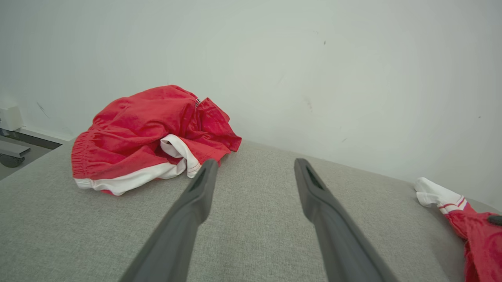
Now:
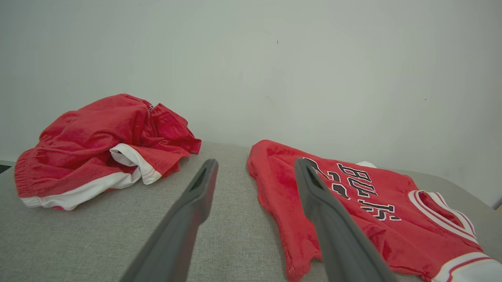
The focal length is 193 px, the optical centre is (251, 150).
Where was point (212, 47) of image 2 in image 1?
[257, 45]
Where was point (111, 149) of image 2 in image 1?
[162, 139]
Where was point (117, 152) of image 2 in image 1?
[167, 143]
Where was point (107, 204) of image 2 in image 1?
[152, 193]
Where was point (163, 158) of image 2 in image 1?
[209, 153]
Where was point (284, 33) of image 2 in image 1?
[334, 34]
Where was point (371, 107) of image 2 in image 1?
[419, 120]
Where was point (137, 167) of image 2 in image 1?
[182, 159]
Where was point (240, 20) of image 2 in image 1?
[288, 18]
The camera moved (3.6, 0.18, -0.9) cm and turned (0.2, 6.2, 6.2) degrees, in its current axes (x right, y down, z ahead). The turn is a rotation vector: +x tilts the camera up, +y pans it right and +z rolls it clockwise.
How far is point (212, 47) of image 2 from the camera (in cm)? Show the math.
Same point in image 1: (257, 45)
Lens distortion: small
With the camera's turn undone = (257, 45) rotated by (-0.2, -6.2, -6.2) degrees = (225, 46)
Disparity in x = 225 - 212 = 13 px
Pixels from centre = 225 - 251 = -26 px
Depth = (focal length * move right - pixels from centre * move ahead) / disparity = (193 * 3.6 - (-26) * (-0.9)) / 13 = (694.8 - 23.4) / 13 = 671.4 / 13 = 51.6 cm
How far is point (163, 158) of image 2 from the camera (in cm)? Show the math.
Same point in image 1: (209, 153)
Lens distortion: small
With the camera's turn undone = (209, 153) rotated by (-0.2, -6.2, -6.2) degrees = (187, 160)
Disparity in x = 187 - 163 = 24 px
Pixels from centre = 187 - 251 = -64 px
Depth = (focal length * move right - pixels from centre * move ahead) / disparity = (193 * 3.6 - (-64) * (-0.9)) / 24 = (694.8 - 57.6) / 24 = 637.2 / 24 = 26.6 cm
